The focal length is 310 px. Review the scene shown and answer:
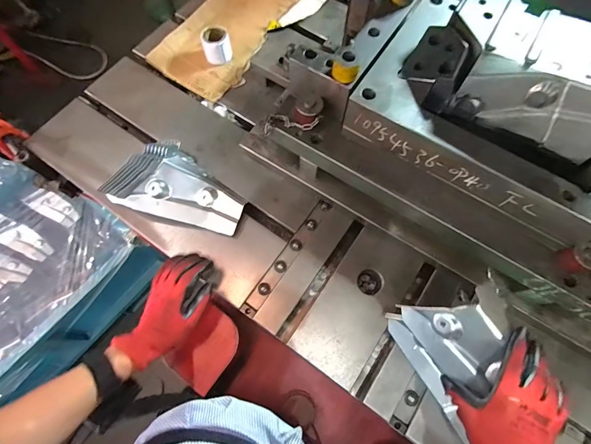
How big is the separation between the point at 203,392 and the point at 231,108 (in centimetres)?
56.5

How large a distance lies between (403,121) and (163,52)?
0.616 m

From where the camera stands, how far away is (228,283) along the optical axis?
568 mm

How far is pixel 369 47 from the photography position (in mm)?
504

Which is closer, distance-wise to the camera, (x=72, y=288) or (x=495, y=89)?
(x=495, y=89)

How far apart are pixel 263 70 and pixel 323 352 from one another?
593 mm

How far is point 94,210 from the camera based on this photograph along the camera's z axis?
4.157 feet

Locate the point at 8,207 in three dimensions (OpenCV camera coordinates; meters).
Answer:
(-1.220, -0.063, 1.336)

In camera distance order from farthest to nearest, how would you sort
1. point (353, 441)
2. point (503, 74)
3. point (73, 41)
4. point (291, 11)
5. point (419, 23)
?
point (73, 41)
point (291, 11)
point (353, 441)
point (419, 23)
point (503, 74)

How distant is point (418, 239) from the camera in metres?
0.570

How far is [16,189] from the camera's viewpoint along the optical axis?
4.346ft

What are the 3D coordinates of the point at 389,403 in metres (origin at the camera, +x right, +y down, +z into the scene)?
(0.151, 0.292, 0.507)

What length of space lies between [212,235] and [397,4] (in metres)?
0.511

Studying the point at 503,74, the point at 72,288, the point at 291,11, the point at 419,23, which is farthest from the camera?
the point at 72,288

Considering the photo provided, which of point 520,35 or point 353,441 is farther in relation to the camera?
point 353,441

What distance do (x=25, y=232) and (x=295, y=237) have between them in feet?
4.397

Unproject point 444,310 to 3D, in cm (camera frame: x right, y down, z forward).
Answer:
(19.8, 11.8, 41.9)

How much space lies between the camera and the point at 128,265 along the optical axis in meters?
1.224

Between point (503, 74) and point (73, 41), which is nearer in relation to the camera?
point (503, 74)

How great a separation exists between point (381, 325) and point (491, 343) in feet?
0.544

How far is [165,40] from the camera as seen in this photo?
2.458 feet

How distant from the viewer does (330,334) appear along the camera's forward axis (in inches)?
21.24

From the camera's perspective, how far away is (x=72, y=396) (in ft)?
1.233
